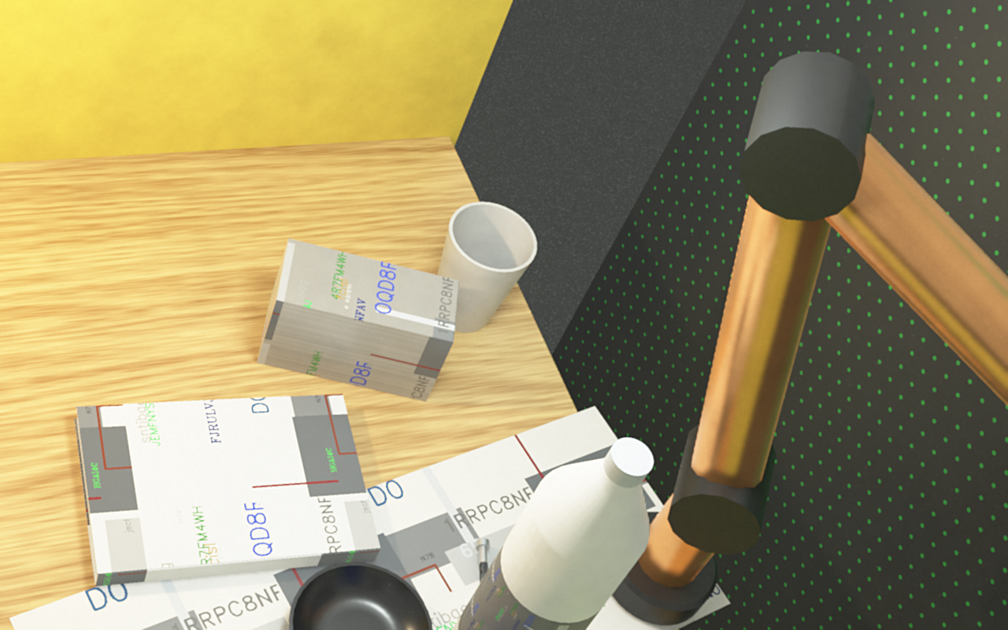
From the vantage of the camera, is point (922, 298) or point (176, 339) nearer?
point (922, 298)

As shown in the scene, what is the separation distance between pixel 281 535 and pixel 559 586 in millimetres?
277

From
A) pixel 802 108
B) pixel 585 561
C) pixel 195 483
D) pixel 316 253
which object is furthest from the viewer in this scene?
pixel 316 253

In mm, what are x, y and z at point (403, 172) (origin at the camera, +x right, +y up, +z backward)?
(-104, 148, -1571)

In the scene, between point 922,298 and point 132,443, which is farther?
point 132,443

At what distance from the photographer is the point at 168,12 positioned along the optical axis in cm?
134.3

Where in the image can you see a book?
(221,487)

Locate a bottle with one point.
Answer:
[568,546]

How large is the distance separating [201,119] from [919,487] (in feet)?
2.594

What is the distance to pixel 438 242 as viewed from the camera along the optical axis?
1524 millimetres

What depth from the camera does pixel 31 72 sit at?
52.76 inches

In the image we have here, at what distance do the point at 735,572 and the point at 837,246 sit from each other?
445 millimetres

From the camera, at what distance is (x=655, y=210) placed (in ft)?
6.109

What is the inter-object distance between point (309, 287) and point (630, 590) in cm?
38.0

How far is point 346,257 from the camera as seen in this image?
1.348 m

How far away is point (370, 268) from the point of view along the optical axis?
4.425 feet

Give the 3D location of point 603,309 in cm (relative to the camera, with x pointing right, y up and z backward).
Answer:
(13.2, 0.8, -199.8)

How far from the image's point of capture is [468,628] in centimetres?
118.2

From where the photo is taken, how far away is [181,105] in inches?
56.77
